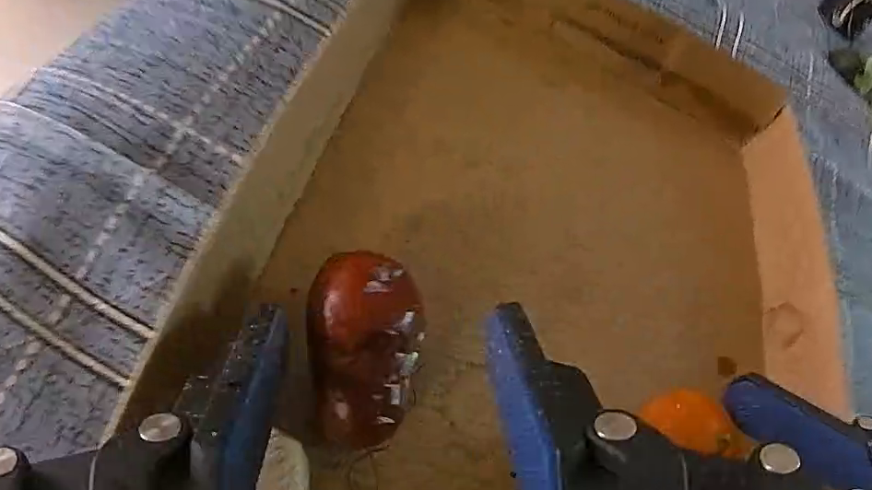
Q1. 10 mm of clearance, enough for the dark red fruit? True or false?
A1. False.

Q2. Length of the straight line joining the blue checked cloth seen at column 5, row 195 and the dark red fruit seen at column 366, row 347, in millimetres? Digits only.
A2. 116

